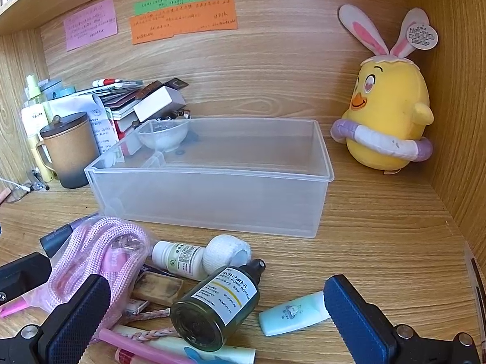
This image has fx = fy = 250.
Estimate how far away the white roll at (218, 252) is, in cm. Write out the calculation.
Real size: about 3.9 cm
Endpoints: (202, 257), (249, 245)
Size in pixels = sqrt((249 - 202)^2 + (257 - 245)^2) = 49 px
Distance from the camera = focal length * real size / size in pixels = 250 * 3.9 / 49 = 19.9 cm
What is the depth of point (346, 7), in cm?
27.5
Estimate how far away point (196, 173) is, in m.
0.228
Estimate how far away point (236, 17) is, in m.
0.350
